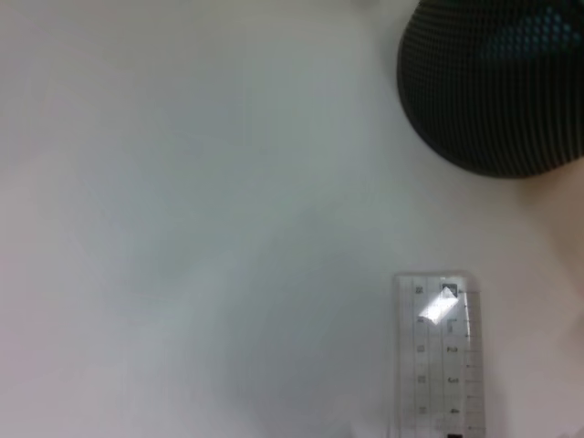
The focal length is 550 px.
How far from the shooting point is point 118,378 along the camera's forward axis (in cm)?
18.9

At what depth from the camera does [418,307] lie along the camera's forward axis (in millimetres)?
195

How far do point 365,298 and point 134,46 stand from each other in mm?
124

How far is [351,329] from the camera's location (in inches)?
7.61

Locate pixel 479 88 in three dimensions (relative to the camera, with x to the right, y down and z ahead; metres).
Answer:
(0.049, -0.036, 0.151)

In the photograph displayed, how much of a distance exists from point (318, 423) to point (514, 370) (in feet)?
0.23

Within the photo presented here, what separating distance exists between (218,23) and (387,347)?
0.433 feet

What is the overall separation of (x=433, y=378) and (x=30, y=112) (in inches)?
6.70

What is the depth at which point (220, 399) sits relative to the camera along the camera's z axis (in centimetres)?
18.9

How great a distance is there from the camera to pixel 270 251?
19.6 centimetres

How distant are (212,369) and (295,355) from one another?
0.03m

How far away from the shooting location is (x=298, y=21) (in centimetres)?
20.5

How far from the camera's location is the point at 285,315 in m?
0.19

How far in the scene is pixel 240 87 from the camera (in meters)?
0.20

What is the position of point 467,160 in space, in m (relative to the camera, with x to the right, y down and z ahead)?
(0.059, -0.021, 0.192)

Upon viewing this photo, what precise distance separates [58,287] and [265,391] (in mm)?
80

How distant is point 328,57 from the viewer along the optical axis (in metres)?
0.20

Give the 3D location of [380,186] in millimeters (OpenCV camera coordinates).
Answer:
(30, -12, 200)
